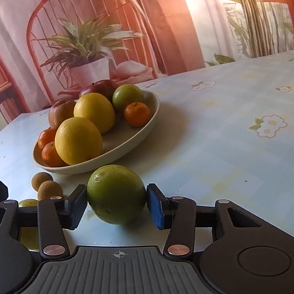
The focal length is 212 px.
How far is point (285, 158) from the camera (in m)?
0.141
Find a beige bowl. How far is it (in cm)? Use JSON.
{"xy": [149, 125], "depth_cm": 23.6}
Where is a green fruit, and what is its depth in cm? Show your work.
Position in the image: (117, 194)
Edges: (99, 168), (134, 220)
Size in the image = sqrt((134 - 99)^2 + (220 - 168)^2) = 63 px
True size: about 4.1 cm
Distance = focal length * true size / size in the image = 212 * 4.1 / 63 = 13.8 cm
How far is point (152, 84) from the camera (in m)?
0.426
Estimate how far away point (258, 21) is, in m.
0.381
